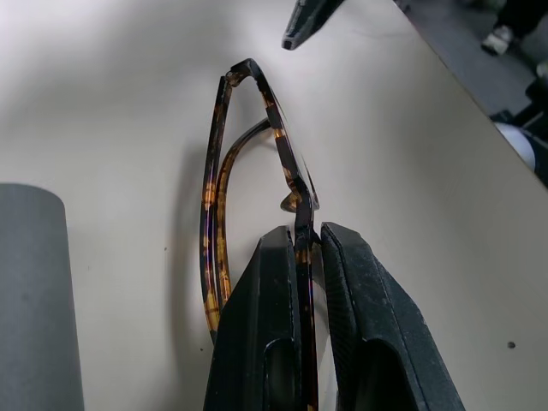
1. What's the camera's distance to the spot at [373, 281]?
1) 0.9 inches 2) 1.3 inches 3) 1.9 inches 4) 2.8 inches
4
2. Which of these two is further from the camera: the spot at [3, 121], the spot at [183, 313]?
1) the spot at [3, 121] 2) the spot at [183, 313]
1
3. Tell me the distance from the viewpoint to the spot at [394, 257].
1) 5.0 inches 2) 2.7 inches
1
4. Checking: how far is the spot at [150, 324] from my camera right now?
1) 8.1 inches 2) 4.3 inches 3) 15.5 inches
2
